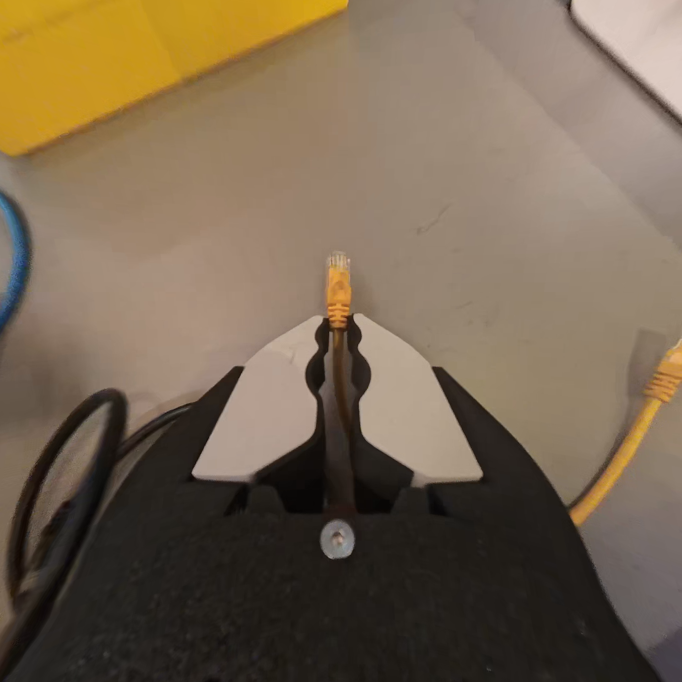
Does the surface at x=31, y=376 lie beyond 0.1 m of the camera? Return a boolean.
true
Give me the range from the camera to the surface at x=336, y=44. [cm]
20.8 cm
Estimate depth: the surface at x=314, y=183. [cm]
18.6 cm
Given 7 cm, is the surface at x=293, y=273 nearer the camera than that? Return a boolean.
false
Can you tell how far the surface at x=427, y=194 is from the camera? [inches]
7.1 in
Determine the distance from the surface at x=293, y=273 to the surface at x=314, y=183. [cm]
6.3 cm
